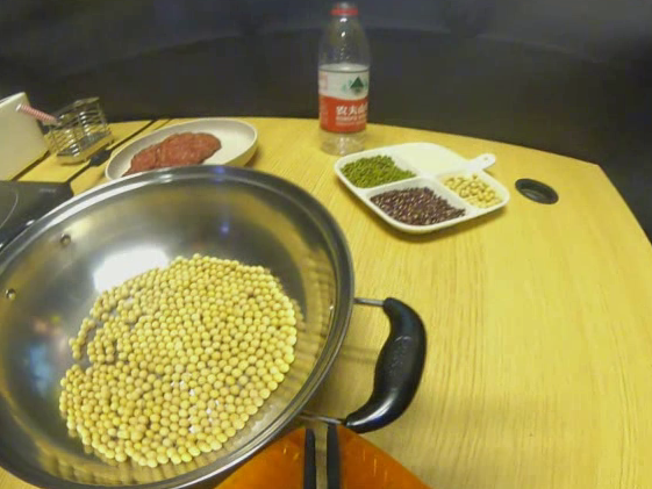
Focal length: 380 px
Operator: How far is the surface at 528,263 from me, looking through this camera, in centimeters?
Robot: approximately 28.9 centimeters
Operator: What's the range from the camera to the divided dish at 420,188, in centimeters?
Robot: approximately 36.3 centimeters
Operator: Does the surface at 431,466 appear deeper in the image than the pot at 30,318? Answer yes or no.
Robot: no
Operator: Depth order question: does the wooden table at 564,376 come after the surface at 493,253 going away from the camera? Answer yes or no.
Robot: no
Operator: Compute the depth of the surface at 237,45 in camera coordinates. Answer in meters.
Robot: approximately 0.501 meters
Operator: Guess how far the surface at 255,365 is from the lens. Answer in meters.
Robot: approximately 0.202 meters
